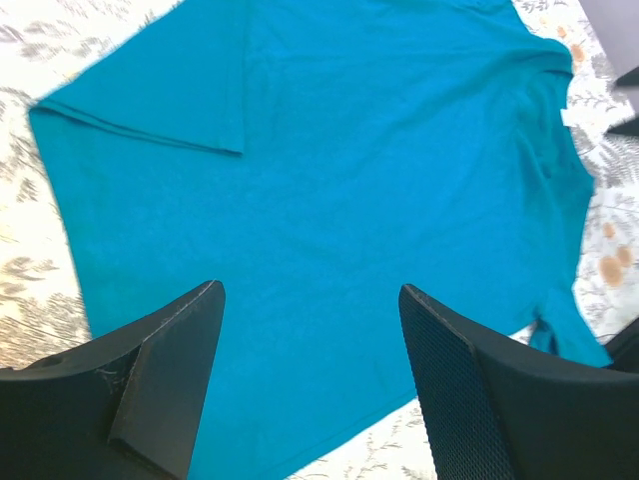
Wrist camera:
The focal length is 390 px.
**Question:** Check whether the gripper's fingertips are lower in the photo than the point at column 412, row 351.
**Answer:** No.

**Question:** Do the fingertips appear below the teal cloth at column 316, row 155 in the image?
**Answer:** Yes.

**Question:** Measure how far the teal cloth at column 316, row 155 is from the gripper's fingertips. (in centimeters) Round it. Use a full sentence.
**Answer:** The teal cloth is located 23 centimetres from the end effector's fingertips.

